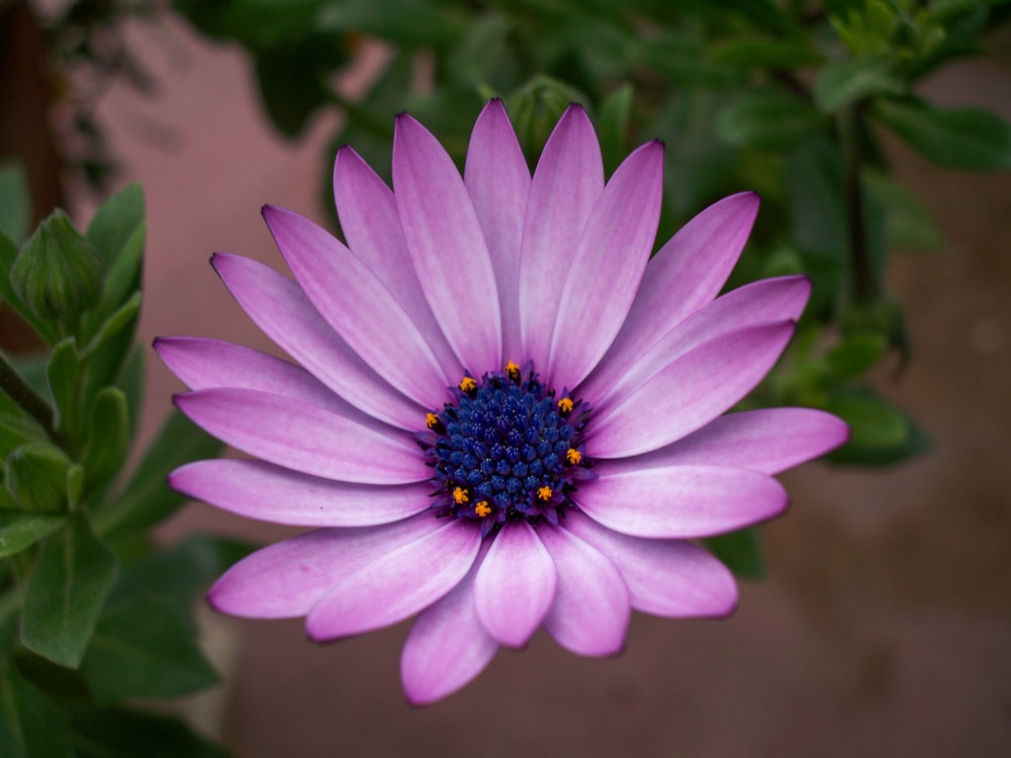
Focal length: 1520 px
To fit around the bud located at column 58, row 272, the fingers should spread 0.01 meters.
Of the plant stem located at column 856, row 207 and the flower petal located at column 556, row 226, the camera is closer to the flower petal.
